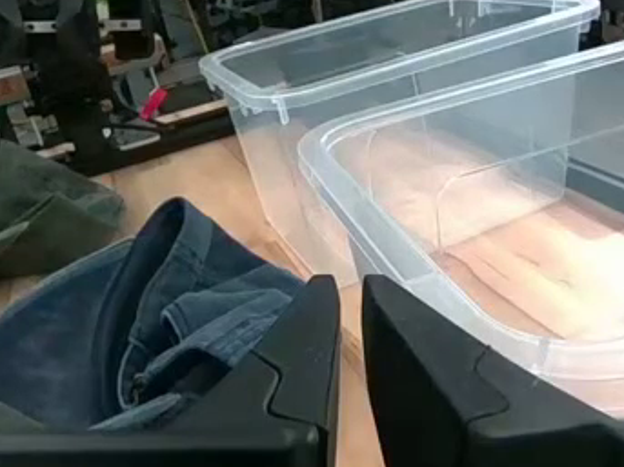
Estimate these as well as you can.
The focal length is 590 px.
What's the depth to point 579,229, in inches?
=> 17
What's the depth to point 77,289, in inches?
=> 15
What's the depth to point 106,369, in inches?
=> 14
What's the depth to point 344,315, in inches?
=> 15
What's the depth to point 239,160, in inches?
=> 26
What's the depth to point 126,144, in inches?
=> 29
